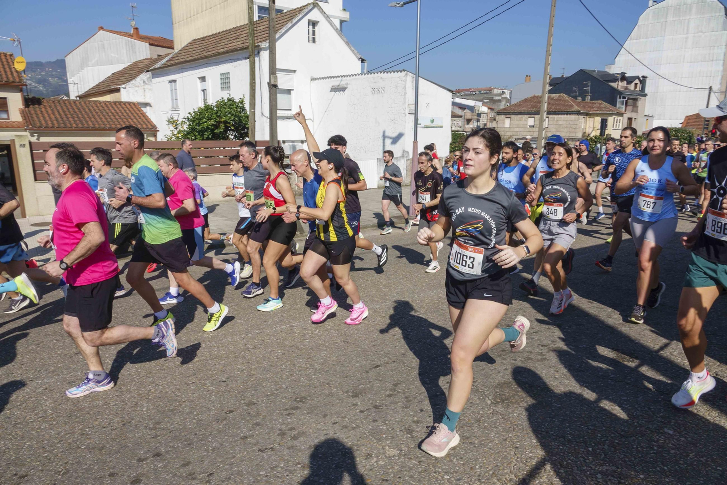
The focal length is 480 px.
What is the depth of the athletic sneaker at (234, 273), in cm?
547.7
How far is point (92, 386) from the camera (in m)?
3.26
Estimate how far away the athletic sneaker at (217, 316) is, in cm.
436.6
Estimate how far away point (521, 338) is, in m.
2.78
